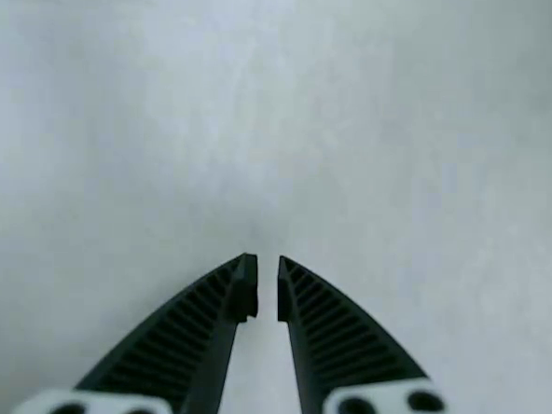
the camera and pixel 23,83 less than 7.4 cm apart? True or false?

false

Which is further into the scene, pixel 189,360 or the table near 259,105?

the table near 259,105

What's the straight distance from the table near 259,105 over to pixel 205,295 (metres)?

0.070 m

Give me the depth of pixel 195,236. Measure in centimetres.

14.7 cm

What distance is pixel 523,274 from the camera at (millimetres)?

135 mm

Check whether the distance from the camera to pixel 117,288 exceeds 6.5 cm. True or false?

true

